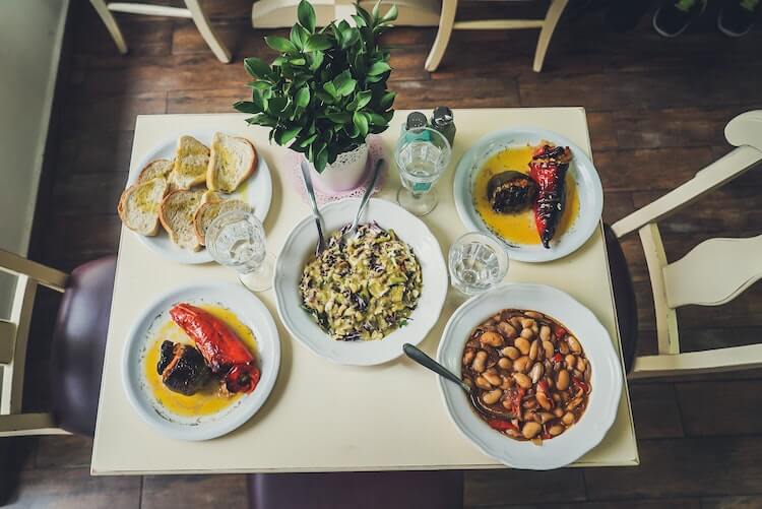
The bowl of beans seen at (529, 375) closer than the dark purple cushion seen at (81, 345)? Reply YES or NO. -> YES
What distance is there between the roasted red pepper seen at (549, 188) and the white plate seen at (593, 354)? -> roughly 259 mm
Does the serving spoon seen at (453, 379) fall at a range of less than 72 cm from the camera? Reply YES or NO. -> NO
